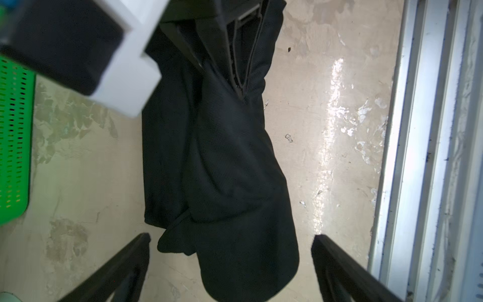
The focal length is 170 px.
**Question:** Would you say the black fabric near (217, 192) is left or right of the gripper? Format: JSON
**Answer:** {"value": "left"}

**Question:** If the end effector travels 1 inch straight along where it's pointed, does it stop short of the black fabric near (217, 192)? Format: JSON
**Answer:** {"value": true}

